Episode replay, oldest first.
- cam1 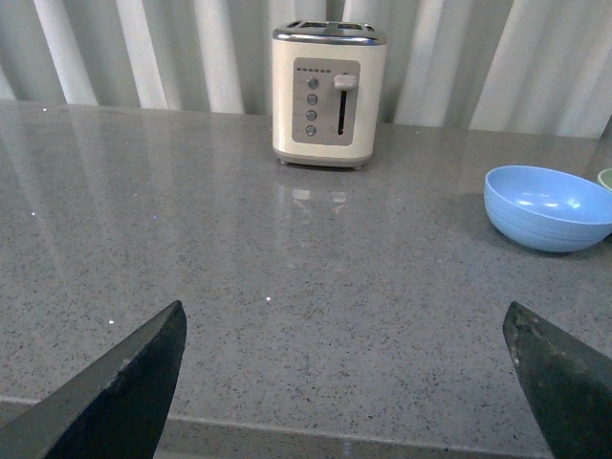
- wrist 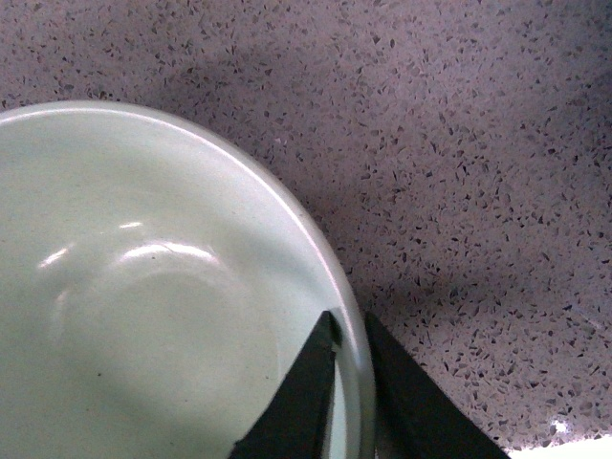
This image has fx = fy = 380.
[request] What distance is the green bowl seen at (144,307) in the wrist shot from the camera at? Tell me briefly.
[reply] About 130 millimeters from the camera.
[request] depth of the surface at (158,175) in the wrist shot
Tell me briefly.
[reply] 111 millimeters from the camera.
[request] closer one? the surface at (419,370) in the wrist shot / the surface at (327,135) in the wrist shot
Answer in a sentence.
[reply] The surface at (419,370) in the wrist shot sits closer.
